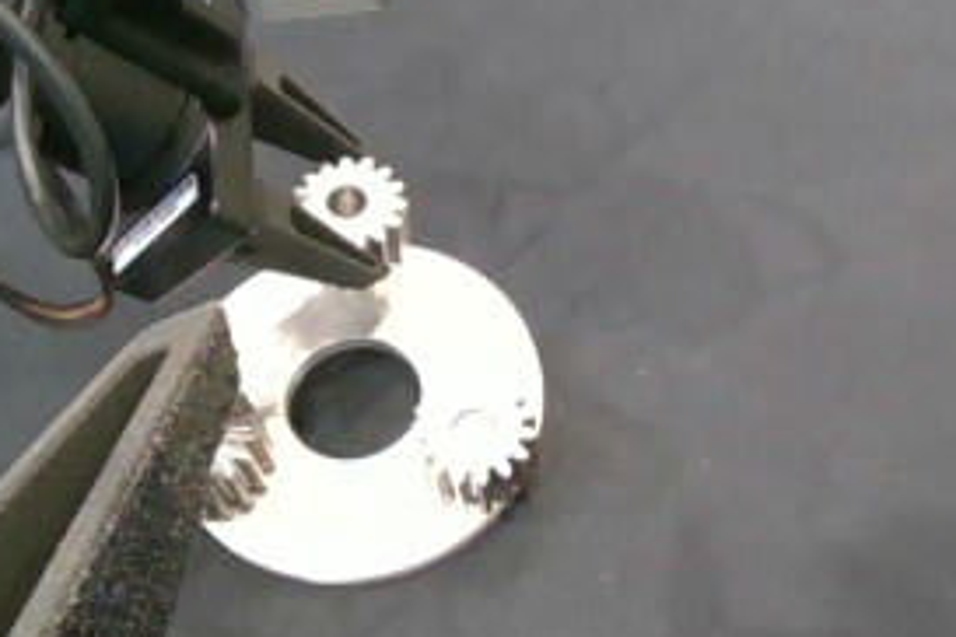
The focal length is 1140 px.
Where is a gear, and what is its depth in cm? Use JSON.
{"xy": [351, 197], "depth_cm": 37.4}
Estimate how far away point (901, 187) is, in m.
0.468
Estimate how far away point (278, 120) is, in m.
0.369
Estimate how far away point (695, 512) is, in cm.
40.2
